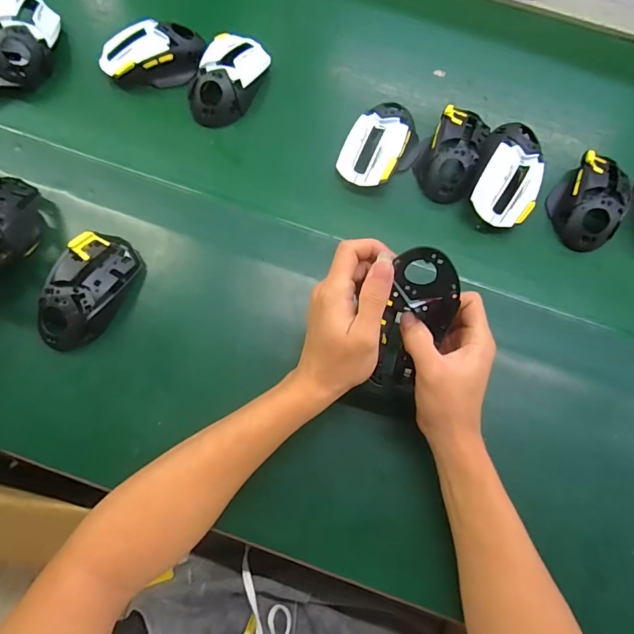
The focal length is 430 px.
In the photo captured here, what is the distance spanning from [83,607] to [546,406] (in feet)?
1.363

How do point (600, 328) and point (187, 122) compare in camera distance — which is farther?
point (187, 122)

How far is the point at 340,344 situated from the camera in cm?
32.1

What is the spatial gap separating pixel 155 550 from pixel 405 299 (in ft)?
0.906

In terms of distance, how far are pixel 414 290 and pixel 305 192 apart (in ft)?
0.589

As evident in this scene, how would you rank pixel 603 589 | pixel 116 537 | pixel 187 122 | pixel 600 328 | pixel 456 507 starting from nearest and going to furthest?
pixel 116 537, pixel 456 507, pixel 603 589, pixel 600 328, pixel 187 122

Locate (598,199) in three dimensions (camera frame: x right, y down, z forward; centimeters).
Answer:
(29.1, -12.1, 44.3)

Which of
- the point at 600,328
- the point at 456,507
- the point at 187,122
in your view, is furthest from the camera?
the point at 187,122

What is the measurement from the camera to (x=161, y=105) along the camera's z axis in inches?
19.62

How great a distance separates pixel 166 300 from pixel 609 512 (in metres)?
0.467

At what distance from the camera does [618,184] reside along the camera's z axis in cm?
45.8

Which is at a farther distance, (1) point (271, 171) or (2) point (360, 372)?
(1) point (271, 171)

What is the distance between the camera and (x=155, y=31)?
48.0 centimetres

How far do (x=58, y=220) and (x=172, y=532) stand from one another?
343 millimetres

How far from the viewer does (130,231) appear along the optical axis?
1.456 ft

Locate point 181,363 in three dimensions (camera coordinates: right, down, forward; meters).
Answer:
(-0.133, 0.045, 0.419)

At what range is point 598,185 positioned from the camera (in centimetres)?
45.4

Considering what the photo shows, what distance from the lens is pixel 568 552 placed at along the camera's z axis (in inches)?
15.52

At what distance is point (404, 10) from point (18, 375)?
61.9 cm

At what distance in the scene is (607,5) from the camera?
1.844 ft

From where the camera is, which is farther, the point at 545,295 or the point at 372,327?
the point at 545,295

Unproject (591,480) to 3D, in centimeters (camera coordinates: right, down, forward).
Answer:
(25.8, 15.4, 40.4)

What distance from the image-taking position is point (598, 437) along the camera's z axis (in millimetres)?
417
